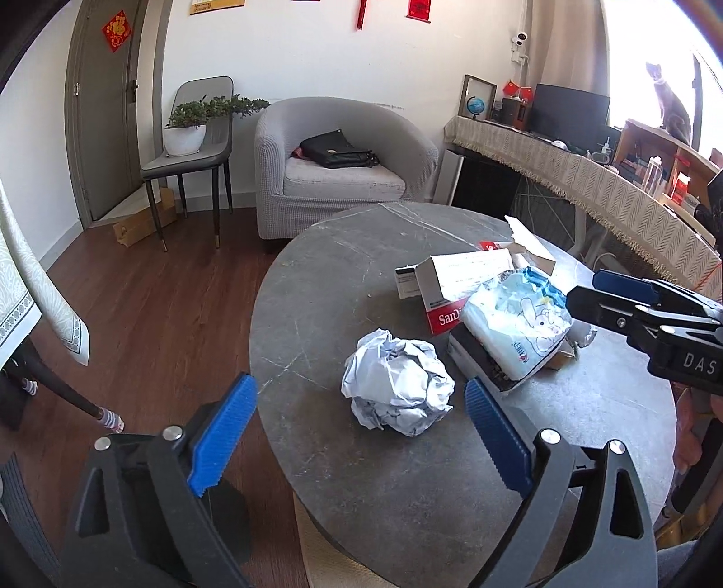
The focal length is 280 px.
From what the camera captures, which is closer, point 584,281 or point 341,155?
point 584,281

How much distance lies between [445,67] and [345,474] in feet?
6.12

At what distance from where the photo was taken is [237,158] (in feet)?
4.33

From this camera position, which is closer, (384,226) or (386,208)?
(384,226)

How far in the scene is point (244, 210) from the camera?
59.53 inches

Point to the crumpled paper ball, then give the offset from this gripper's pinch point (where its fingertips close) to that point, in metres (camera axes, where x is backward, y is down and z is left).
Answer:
(398, 382), offset (0.014, 0.001, -0.017)

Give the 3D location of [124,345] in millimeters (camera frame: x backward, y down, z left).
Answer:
(-685, 156, 798)

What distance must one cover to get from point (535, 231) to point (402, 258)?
5.162 feet

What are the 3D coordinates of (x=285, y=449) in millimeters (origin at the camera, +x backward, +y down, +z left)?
(-117, 73, 36)

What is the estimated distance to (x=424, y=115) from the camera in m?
1.36

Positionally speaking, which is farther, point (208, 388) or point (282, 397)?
point (208, 388)

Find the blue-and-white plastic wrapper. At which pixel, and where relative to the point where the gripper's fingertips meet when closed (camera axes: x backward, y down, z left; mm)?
[515,324], offset (-12, -20, -91)

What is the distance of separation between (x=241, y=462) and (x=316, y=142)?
1.30m

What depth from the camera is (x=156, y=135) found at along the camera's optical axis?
3.537 feet

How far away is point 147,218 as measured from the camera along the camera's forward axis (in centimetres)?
122.6

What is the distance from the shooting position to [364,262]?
0.820 ft

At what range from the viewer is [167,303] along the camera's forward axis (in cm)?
86.6

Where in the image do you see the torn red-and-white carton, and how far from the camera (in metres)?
(456, 289), 0.170 metres

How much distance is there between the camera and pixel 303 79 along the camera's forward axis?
3.651 feet

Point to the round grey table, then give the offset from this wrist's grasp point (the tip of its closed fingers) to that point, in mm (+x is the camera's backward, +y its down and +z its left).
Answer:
(343, 280), offset (-95, -50, 12)

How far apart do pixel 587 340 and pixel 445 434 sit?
0.16 metres
